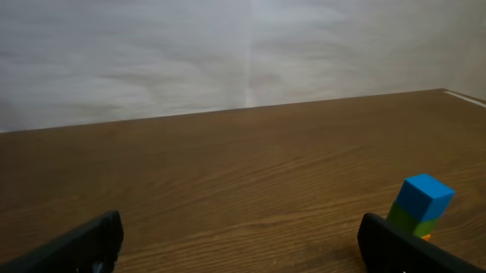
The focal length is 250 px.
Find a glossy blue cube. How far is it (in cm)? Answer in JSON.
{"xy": [426, 196], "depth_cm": 20.0}
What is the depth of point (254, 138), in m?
0.540
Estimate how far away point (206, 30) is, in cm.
56.4
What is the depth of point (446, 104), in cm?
77.6
